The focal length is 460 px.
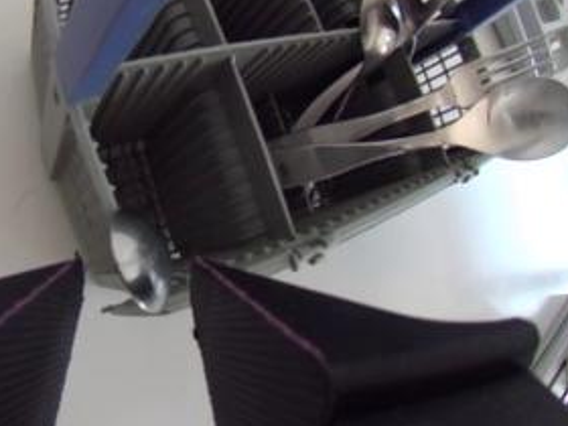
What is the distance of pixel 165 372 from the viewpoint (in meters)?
0.240

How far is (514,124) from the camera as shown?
0.670ft

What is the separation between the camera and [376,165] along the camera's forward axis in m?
0.237

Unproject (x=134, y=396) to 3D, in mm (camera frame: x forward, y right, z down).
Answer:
(229, -74, 103)

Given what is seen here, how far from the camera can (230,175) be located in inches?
6.77

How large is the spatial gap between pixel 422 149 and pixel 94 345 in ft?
0.638

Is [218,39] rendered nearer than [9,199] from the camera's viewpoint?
Yes

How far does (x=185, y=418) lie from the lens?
0.243 metres

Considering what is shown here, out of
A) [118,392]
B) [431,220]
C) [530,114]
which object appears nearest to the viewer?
[530,114]

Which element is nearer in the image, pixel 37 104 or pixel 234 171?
pixel 234 171

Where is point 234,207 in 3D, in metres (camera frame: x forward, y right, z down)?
(0.177, -0.019, -0.002)

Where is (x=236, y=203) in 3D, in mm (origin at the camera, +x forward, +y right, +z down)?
(175, -18, -3)

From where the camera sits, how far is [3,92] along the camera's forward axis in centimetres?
21.0

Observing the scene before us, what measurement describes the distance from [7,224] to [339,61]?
18.6 centimetres

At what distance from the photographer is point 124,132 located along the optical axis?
20.5cm

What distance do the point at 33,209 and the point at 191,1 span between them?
136mm

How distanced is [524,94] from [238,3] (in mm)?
154

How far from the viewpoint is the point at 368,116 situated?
218 mm

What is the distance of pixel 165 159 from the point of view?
0.212 m

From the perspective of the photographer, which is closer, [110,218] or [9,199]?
[110,218]

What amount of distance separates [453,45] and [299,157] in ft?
0.401

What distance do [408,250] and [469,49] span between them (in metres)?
0.159

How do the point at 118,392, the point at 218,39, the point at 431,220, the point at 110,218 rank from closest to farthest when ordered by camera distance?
1. the point at 110,218
2. the point at 218,39
3. the point at 118,392
4. the point at 431,220
